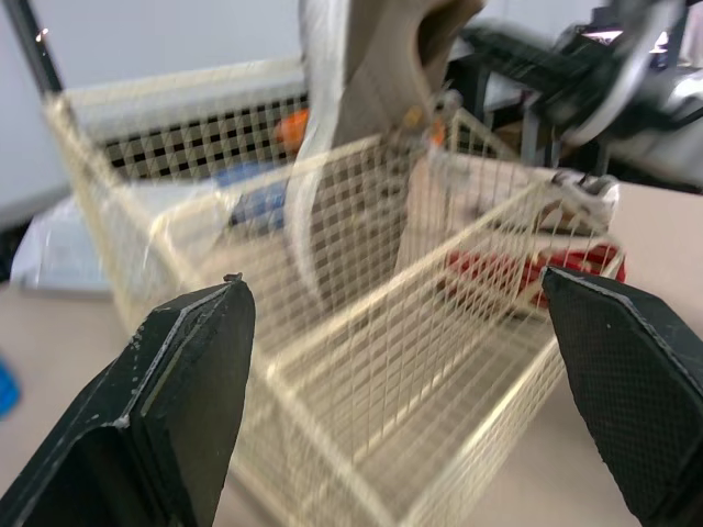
<question>Need depth of the spot at pixel (633,401) from the camera.</question>
<answer>2.7 in</answer>
<question>Order the spot at pixel (562,300) and the spot at pixel (218,357) by distance to the camera: which is closest?</question>
<answer>the spot at pixel (218,357)</answer>
<question>Please report the distance between the lens and the spot at pixel (91,383).</question>
<answer>2.4 in</answer>
<question>Give me the depth of the spot at pixel (620,298).</question>
<answer>2.9 in</answer>
